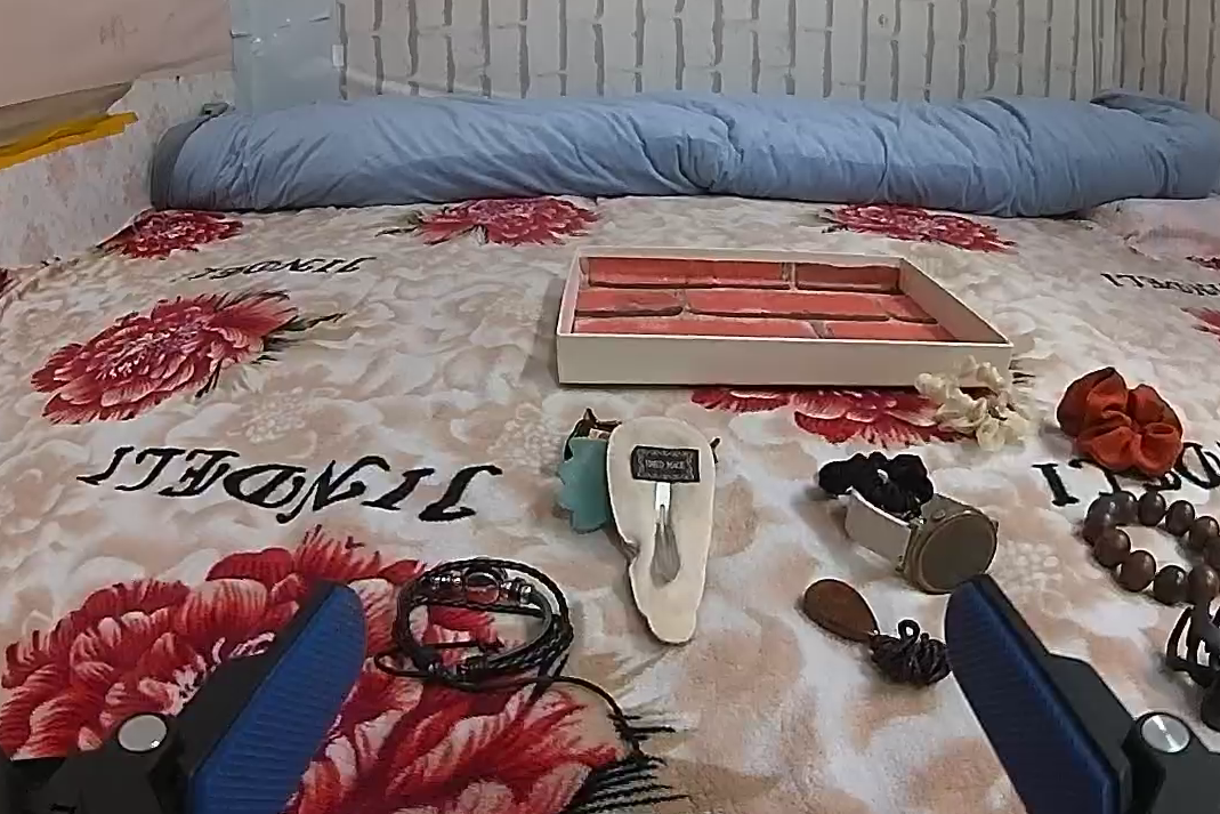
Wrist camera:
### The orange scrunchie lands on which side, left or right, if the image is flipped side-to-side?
left

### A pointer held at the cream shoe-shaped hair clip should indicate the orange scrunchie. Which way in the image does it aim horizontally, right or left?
right

